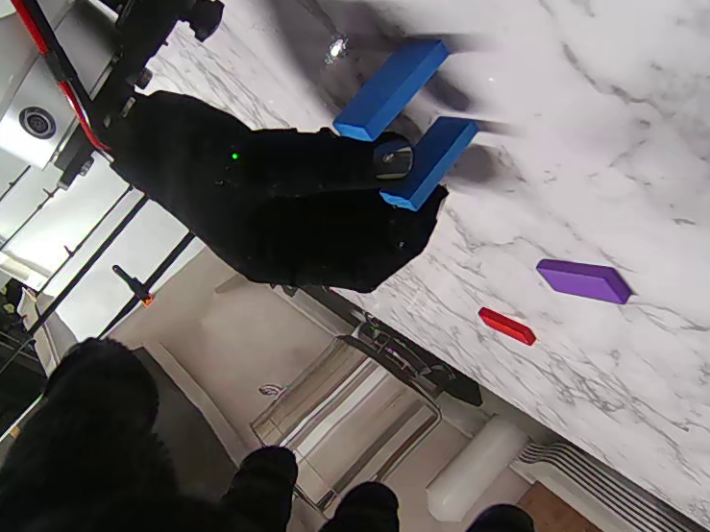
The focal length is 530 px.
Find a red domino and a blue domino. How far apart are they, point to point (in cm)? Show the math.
Red domino: at (500, 323), depth ≈ 40.2 cm
Blue domino: at (379, 102), depth ≈ 18.6 cm
Offset across the image ≈ 15.1 cm
Depth offset = 40.2 - 18.6 = 21.6 cm
Distance = sqrt(offset across the image^2 + depth offset^2) = sqrt(15.1^2 + 21.6^2) = 26.4 cm
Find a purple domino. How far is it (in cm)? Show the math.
Location: (580, 279)
Edges: (538, 270), (629, 288)
Size in pixels = sqrt((629 - 538)^2 + (288 - 270)^2) = 93 px
Real size ≈ 4.4 cm
Distance = focal length * real size / size in pixels = 530 * 4.4 / 93 = 25.1 cm
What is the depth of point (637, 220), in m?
0.194
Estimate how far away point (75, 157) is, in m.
0.225
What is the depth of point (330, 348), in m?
0.978
